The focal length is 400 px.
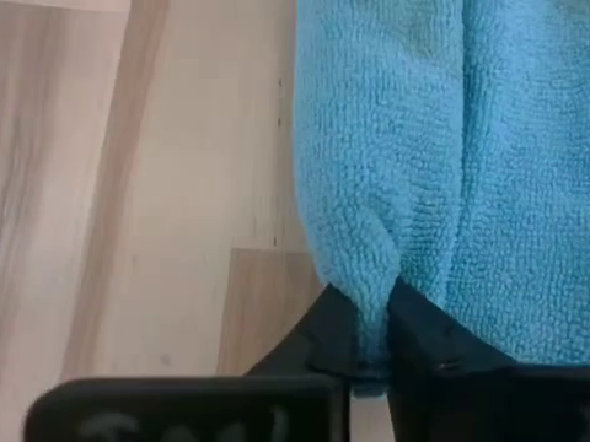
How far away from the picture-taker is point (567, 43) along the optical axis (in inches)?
4.98

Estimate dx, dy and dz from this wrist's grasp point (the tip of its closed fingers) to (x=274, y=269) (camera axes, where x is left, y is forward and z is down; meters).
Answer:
(0.022, 0.000, -0.006)

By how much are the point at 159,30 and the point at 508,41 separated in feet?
0.355

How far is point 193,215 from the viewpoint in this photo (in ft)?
0.364

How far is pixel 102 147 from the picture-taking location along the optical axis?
4.49 inches

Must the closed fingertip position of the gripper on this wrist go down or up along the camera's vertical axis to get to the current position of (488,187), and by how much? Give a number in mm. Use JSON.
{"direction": "up", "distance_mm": 29}

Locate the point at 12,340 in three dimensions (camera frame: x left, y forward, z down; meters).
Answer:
(0.074, 0.108, 0.031)

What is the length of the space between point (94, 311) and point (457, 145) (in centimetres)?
11.0

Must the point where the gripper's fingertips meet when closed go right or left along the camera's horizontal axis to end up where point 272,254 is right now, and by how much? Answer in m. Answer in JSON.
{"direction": "left", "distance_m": 0.023}

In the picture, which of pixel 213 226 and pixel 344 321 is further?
pixel 213 226

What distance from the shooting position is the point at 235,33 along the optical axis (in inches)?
4.66

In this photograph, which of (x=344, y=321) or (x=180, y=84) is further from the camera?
(x=180, y=84)

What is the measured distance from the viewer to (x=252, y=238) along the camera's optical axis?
0.110m

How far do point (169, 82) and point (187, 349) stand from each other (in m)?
0.075

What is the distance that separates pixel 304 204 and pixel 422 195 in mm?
32

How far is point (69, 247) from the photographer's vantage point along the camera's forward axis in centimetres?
11.1

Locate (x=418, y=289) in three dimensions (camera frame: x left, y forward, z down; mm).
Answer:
(-33, 105, 18)

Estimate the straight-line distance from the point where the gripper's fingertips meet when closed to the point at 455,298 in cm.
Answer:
2.9

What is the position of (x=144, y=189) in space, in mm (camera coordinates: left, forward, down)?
(41, 112, -9)

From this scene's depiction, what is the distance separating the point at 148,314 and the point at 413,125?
8.8cm

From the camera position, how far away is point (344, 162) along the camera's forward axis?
10.3cm

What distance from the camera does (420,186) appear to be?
106 millimetres

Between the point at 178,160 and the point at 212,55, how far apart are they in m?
0.033

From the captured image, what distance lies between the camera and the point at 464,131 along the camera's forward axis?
119mm
